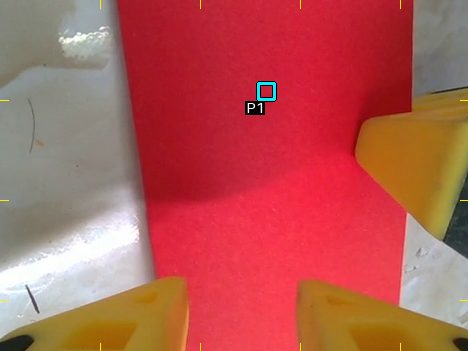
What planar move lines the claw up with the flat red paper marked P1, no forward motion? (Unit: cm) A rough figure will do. 1 cm right, 3 cm up
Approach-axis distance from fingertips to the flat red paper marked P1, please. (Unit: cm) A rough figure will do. 5 cm
